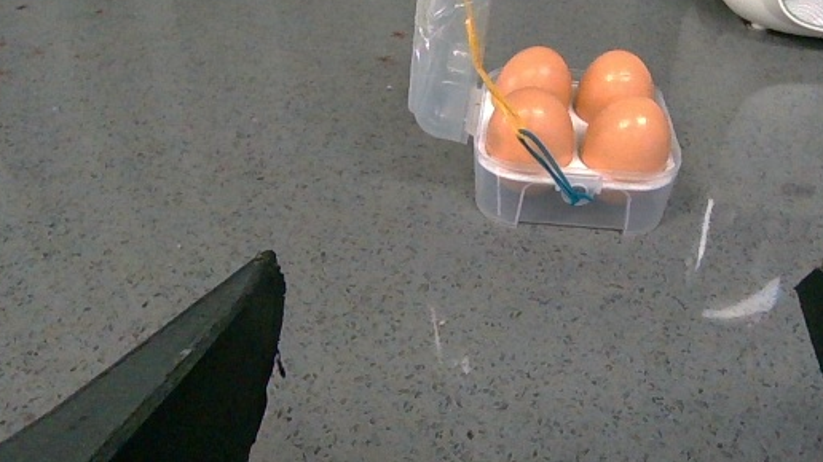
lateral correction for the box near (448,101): left
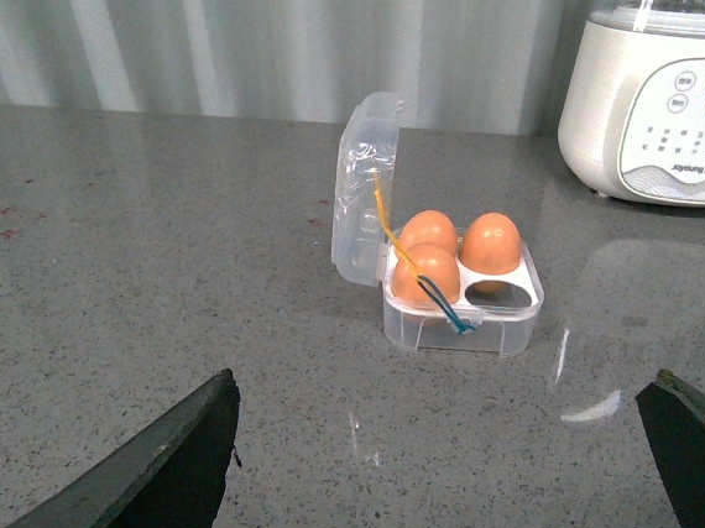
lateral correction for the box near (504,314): right
